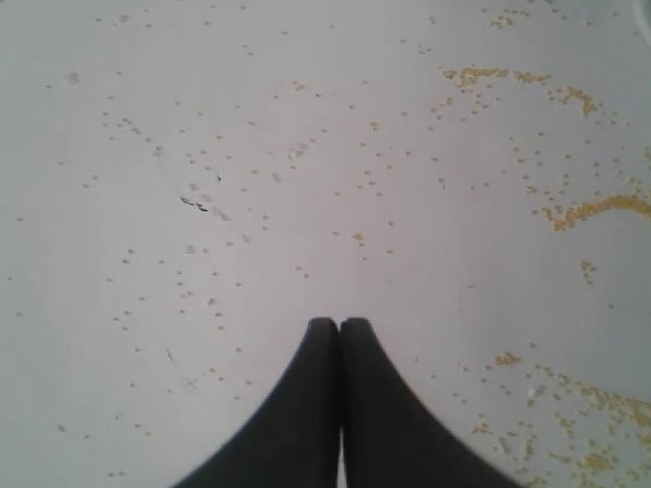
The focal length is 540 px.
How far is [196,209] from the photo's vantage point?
25.1 centimetres

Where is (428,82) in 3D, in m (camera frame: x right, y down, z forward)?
(0.047, -0.073, 0.242)

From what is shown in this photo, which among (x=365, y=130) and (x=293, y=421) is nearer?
(x=293, y=421)

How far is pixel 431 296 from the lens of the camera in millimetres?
237

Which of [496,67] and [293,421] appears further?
[496,67]

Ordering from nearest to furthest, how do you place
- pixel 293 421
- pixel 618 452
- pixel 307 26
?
pixel 293 421, pixel 618 452, pixel 307 26

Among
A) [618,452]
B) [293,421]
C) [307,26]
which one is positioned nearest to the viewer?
[293,421]

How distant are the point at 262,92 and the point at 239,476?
210 millimetres

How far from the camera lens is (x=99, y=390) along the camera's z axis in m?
0.254

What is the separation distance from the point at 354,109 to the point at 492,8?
0.251ft

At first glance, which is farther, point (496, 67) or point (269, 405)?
point (496, 67)

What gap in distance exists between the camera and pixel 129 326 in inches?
9.96

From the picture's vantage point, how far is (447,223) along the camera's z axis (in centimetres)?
23.8

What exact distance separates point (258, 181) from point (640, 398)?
185mm

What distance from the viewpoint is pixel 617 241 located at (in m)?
0.229

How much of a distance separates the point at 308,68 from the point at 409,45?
1.87 inches

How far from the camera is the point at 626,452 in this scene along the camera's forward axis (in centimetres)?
22.6

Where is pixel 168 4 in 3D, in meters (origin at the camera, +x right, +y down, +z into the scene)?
(-0.076, -0.116, 0.258)

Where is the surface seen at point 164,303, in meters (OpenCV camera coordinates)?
(-0.074, 0.027, 0.251)

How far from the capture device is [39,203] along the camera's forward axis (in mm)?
261

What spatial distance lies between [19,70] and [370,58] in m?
0.172

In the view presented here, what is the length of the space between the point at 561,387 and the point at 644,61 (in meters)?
0.145

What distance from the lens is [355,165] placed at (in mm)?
244
